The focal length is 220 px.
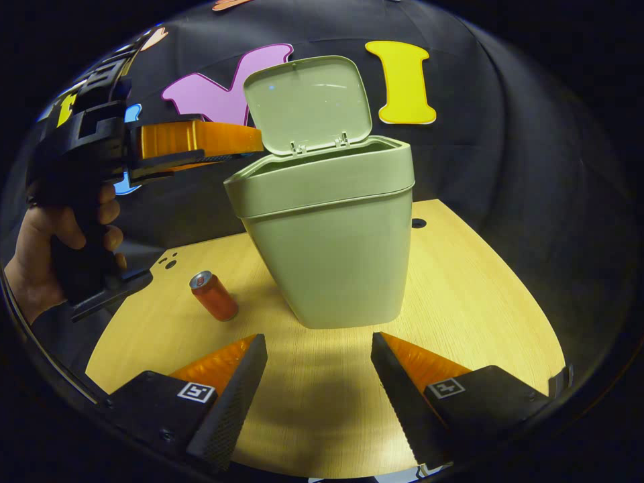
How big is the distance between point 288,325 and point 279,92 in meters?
0.453

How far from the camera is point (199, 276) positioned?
0.365m

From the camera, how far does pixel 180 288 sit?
20.93 inches

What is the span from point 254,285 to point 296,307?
218 mm

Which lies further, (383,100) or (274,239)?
(383,100)

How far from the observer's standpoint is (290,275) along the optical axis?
0.250 m

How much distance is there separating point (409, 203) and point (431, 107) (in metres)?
0.446

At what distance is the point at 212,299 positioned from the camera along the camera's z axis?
0.353 m

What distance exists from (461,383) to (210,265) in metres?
0.684

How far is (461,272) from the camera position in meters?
0.352

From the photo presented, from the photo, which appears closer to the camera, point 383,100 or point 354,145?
point 354,145

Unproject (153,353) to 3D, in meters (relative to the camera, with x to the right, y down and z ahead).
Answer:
(-0.385, 0.289, 0.313)

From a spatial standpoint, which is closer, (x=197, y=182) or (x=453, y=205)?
(x=197, y=182)

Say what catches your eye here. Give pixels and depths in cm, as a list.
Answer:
- can (214, 296): 35.5 cm
- bin (335, 247): 21.9 cm
- table (475, 295): 29.7 cm

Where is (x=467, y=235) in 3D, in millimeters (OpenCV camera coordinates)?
(350, -20, 438)

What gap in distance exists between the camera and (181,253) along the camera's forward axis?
742 millimetres

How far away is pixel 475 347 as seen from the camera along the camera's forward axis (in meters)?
0.220

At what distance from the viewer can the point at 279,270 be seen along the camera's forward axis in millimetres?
248
